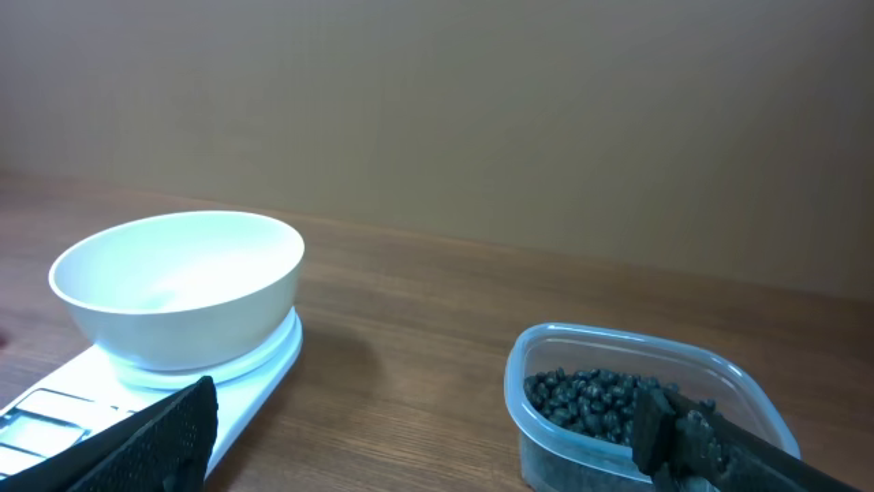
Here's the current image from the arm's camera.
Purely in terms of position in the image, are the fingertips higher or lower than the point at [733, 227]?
lower
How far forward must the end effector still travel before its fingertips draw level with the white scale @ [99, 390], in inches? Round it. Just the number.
6
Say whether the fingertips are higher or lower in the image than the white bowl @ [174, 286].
lower
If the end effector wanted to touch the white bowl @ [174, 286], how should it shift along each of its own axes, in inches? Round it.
9 to the left, 5 down and 10 forward
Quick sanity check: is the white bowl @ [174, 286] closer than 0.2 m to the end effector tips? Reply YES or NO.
NO
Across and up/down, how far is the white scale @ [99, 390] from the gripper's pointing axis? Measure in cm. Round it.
23 to the left and 15 down
